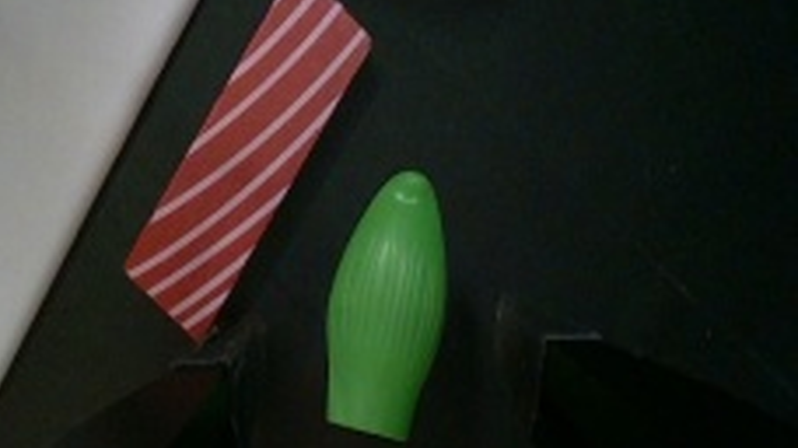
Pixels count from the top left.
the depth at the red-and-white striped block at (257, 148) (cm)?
roughly 14.9 cm
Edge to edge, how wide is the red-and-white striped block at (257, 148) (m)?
roughly 0.026 m
